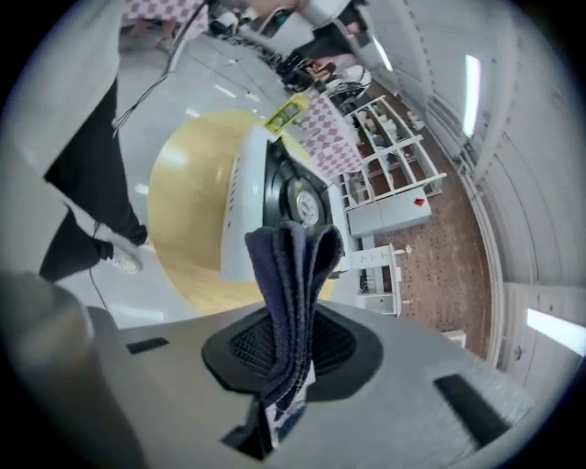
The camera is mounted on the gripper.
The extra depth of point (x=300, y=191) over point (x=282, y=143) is 42 mm.
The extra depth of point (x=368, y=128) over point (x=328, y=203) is 2451 mm.
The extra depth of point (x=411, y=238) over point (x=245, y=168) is 2098 mm.
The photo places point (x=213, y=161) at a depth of 232 mm.
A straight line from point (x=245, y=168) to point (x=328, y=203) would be 227 mm long.
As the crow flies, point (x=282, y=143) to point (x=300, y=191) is 99 mm.
